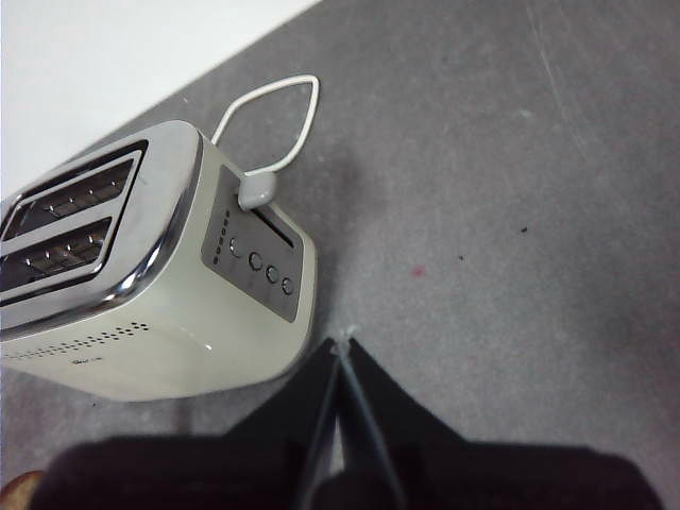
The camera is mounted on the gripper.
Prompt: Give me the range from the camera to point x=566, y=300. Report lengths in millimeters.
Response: 330 mm.

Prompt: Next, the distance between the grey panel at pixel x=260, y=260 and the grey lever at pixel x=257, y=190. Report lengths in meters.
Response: 0.052 m.

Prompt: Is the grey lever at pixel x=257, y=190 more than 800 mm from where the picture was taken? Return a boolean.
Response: False

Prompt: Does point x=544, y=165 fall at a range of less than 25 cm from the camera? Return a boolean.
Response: False

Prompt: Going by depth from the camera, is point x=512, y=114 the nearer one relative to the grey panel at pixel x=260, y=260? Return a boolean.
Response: False

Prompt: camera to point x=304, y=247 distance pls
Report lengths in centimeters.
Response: 41.2 cm.

